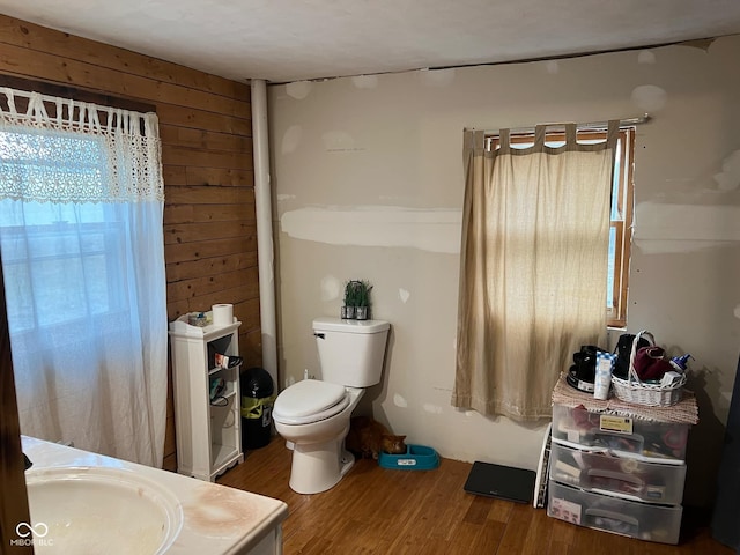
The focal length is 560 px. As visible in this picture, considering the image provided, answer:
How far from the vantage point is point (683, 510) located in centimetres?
276

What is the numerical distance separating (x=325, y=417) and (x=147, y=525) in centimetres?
147

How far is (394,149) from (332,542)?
2093mm

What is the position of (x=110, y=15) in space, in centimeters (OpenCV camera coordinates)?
(-101, -102, 218)

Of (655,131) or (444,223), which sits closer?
(655,131)

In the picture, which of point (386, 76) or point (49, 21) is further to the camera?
point (386, 76)

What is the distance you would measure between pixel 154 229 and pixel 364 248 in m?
1.22

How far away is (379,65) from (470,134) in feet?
2.03

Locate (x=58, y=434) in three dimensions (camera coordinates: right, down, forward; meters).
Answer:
(-1.33, 0.67, 2.38)

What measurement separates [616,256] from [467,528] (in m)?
1.54

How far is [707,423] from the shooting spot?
271 cm

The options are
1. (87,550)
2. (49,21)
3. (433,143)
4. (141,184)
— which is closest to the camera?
(87,550)

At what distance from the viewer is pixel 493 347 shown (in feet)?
10.2

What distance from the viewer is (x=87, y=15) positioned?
2172 mm

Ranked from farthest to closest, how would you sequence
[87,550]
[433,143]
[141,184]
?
1. [433,143]
2. [141,184]
3. [87,550]

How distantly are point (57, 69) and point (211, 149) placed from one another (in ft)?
3.13

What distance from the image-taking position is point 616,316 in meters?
2.91

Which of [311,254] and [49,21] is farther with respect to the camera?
[311,254]

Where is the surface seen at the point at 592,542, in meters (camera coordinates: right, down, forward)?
(1.00, 1.20, 2.53)

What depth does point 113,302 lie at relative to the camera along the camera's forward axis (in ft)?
8.57

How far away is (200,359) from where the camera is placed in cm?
290

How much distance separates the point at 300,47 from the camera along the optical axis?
8.81 feet

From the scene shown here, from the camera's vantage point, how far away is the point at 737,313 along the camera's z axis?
263 cm
